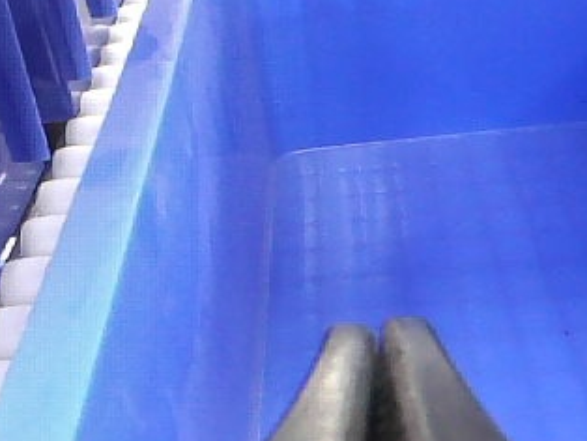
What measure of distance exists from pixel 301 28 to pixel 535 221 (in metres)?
0.154

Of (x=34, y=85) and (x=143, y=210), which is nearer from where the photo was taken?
(x=143, y=210)

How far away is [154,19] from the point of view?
1.016 feet

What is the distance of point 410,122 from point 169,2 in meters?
0.220

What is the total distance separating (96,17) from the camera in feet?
2.268

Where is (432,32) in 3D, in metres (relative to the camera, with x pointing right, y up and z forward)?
(0.073, 0.098, 0.477)

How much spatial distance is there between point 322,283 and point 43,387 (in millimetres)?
255

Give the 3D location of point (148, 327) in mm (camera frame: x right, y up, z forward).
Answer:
(-33, -25, 220)

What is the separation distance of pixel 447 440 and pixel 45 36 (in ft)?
1.761

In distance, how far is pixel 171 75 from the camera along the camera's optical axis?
0.886ft

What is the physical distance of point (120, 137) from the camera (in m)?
0.244

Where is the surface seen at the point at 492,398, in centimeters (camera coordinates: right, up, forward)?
(7.7, -6.9, 35.9)

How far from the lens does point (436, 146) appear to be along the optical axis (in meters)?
0.508

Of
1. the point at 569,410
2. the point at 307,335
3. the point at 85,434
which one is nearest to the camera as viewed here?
the point at 85,434

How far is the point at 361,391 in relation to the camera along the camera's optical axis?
10.0 cm

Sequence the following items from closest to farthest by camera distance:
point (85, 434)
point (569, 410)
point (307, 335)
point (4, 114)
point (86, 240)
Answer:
point (85, 434), point (86, 240), point (569, 410), point (307, 335), point (4, 114)

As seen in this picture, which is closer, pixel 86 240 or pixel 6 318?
pixel 86 240

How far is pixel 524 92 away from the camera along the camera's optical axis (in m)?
0.497

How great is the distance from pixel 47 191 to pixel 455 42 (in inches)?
9.32

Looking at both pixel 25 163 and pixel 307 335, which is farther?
pixel 25 163

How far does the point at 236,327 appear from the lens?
0.343 m

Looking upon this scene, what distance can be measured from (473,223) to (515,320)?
0.234 feet

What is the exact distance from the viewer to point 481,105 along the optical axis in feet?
1.649
